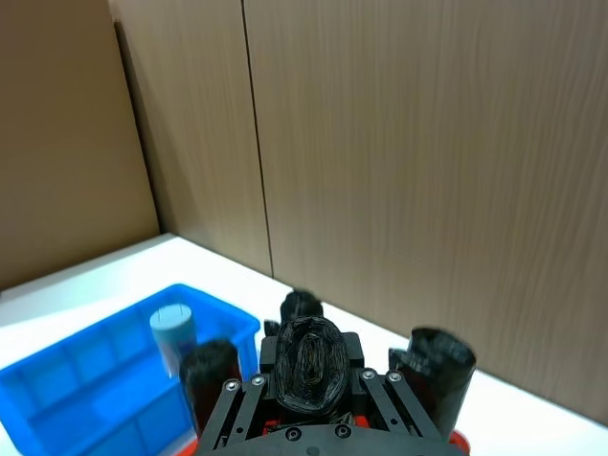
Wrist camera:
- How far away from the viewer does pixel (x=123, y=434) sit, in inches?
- approximately 13.3 inches
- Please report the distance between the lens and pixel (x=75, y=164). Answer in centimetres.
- approximately 78.1 centimetres
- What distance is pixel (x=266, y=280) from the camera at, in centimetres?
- approximately 69.3 centimetres
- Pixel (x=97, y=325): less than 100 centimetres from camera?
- yes
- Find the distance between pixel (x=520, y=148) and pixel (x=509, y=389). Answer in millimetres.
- approximately 274 millimetres
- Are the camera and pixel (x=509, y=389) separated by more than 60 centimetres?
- no
